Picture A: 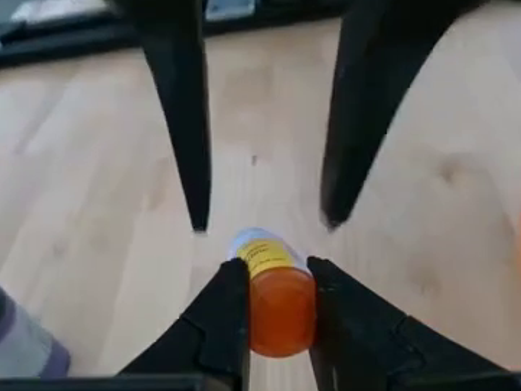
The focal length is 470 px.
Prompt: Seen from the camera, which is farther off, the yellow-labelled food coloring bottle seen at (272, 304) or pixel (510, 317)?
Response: pixel (510, 317)

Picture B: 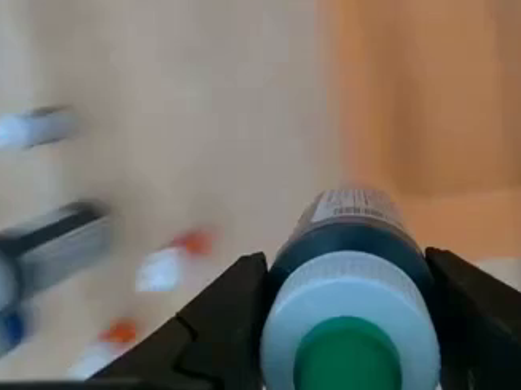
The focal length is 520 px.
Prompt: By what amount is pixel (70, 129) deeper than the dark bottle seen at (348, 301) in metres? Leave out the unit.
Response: 0.208

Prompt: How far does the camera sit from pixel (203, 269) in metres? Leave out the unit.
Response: 0.277

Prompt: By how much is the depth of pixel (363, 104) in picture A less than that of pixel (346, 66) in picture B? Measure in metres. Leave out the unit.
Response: 0.117

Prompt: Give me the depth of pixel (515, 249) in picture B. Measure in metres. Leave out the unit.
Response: 0.241

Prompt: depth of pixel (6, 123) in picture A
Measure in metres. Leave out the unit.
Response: 0.436

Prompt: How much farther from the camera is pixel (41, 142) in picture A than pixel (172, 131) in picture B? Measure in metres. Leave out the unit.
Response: 0.128

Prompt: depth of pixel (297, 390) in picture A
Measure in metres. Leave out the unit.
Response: 0.232

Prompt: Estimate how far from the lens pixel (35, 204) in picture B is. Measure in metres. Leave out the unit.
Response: 0.318

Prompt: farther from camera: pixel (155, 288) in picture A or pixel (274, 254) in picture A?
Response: pixel (155, 288) in picture A

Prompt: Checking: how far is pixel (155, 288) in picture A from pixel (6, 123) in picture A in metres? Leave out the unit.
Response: 0.269

